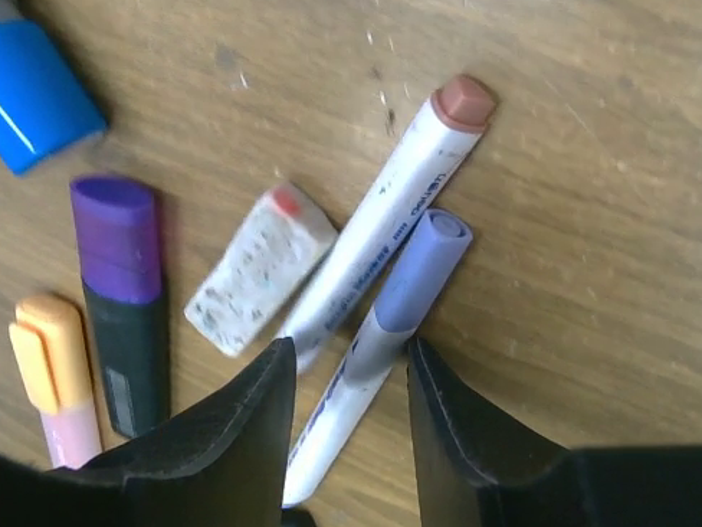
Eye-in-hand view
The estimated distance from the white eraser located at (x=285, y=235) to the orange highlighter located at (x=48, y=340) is 11.6 cm.
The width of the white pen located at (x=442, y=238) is 1.3 cm.
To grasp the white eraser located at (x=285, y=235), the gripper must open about 2.0 cm.
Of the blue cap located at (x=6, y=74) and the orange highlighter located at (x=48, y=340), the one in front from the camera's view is the blue cap.
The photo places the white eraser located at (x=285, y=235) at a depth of 13.7 cm.
